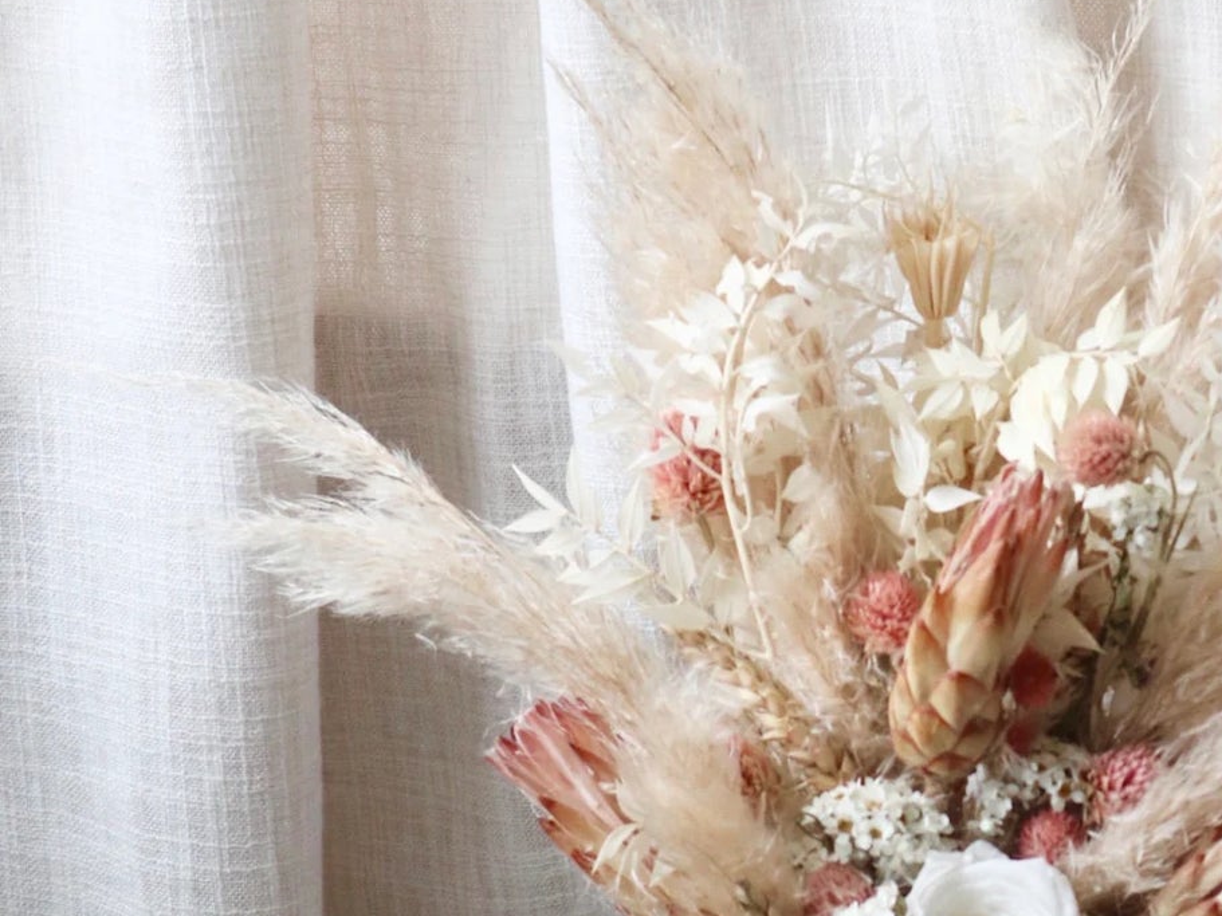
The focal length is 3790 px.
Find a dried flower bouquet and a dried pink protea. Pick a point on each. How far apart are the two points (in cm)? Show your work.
Dried flower bouquet: at (1013, 617), depth ≈ 104.7 cm
Dried pink protea: at (981, 625), depth ≈ 104.4 cm
Gap in the image plane ≈ 0.9 cm
Depth gap = 104.7 − 104.4 = 0.3 cm
Straight-line distance = √(gap in the image plane² + depth gap²) = √(0.9² + 0.3²) = 0.9 cm
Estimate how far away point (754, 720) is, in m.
1.120
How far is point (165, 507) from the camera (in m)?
1.316
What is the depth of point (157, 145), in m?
1.280
